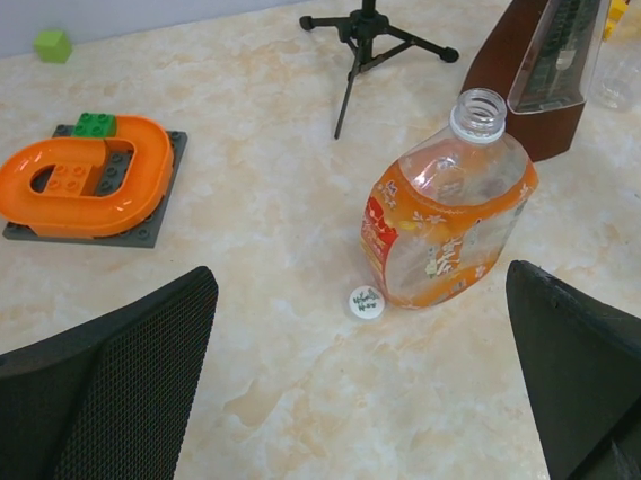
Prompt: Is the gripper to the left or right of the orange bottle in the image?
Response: Left

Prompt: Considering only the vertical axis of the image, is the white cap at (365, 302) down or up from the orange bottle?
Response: Down

